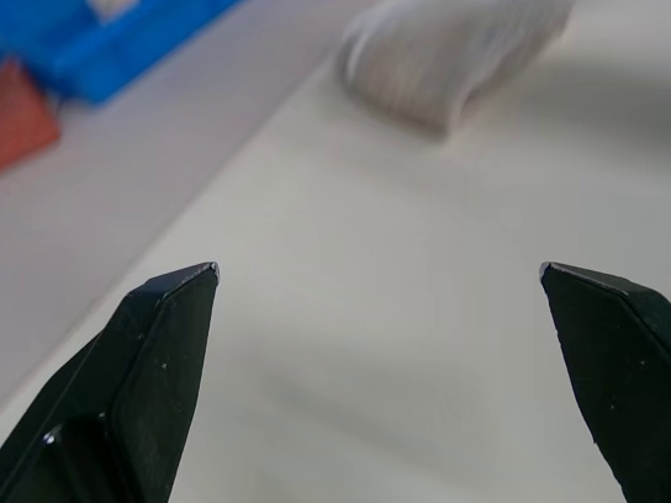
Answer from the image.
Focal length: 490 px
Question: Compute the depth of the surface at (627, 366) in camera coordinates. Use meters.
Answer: 0.073 m

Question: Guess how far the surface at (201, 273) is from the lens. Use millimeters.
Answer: 92 mm

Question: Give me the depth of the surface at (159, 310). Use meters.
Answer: 0.072 m

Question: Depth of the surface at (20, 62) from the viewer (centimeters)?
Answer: 43.2 cm

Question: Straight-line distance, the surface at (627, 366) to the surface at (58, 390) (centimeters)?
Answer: 8.0 cm

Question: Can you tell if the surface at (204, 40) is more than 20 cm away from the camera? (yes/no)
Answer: Yes

